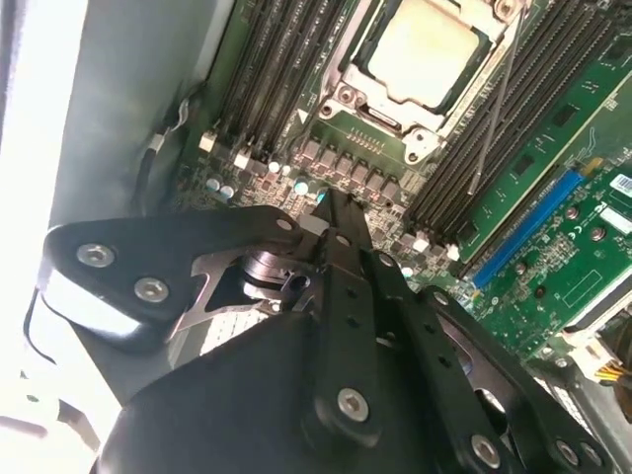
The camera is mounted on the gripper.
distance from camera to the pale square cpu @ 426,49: 190 mm
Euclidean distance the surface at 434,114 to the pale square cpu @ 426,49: 33 mm
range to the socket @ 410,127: 215 mm
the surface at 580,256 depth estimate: 197 mm
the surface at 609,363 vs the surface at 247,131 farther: the surface at 609,363
